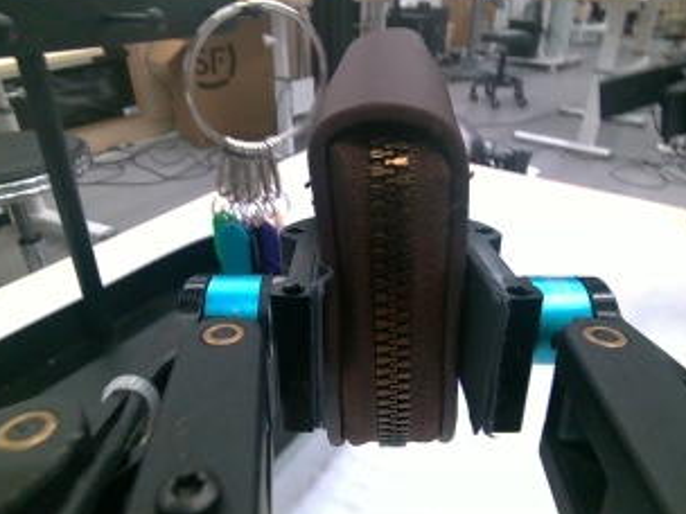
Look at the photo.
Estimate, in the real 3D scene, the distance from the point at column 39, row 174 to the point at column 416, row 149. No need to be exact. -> Approximately 103 centimetres.
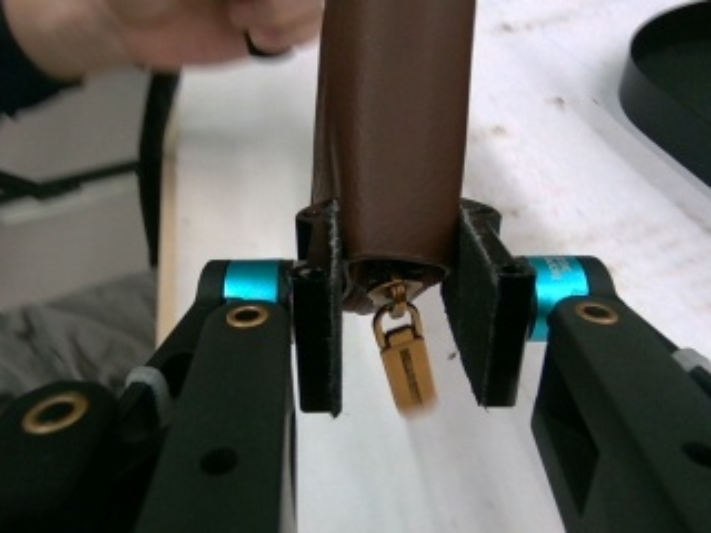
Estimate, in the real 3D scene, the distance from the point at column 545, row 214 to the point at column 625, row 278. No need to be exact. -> Approximately 5 centimetres.
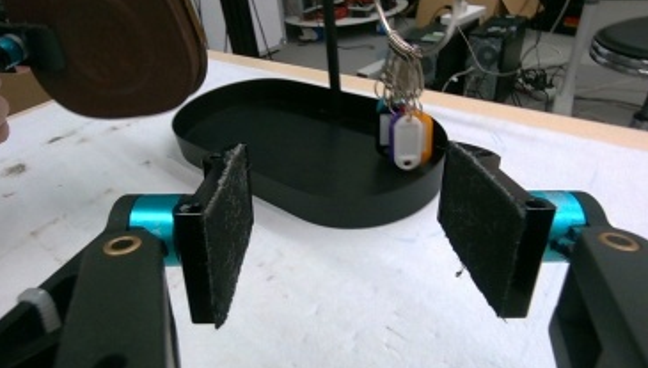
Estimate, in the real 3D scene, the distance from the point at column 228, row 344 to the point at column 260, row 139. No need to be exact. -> Approximately 24 centimetres.
